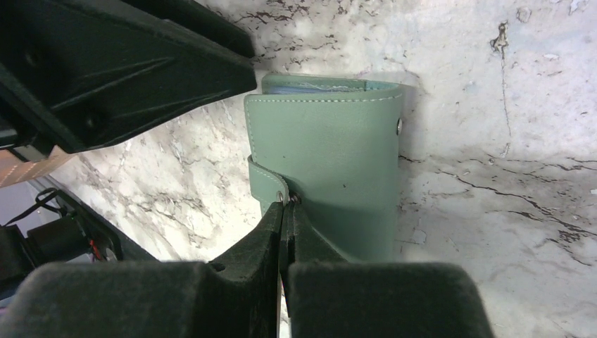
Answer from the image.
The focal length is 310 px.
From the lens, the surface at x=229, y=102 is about 0.183 meters away.
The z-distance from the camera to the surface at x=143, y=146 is 0.268 meters.
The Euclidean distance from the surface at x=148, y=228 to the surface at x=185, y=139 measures 0.156 meters.
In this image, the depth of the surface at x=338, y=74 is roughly 0.136 meters.
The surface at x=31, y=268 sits 0.380 meters from the camera.
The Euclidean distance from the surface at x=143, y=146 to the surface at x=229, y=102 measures 0.130 meters.
